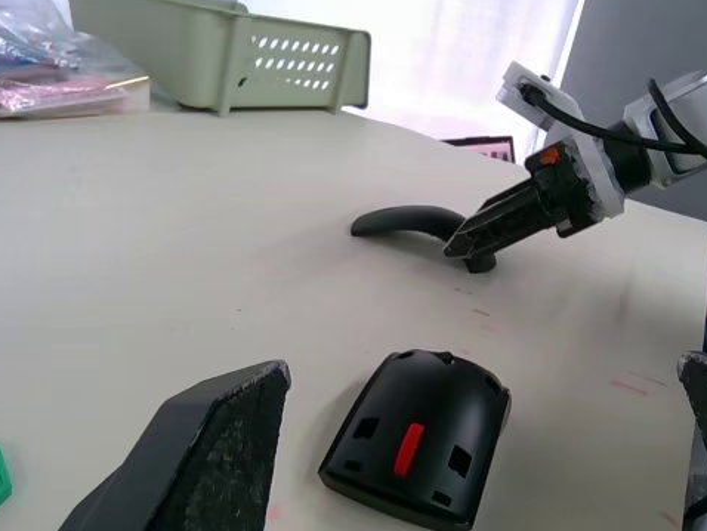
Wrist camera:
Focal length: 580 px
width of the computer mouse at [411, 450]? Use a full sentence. The estimated width of the computer mouse at [411, 450] is 5.8 cm.
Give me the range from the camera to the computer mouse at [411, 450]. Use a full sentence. By my estimate, the computer mouse at [411, 450] is 20.6 cm from the camera.
